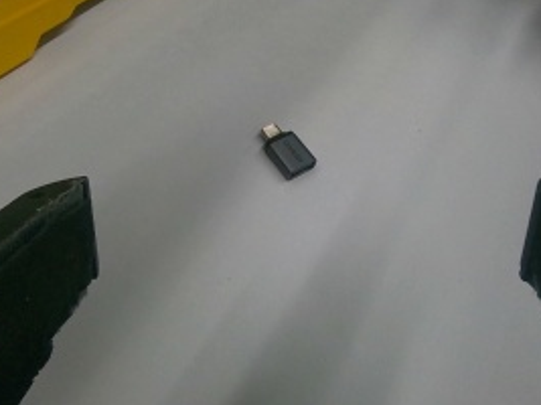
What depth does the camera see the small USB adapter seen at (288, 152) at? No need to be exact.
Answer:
7 inches.
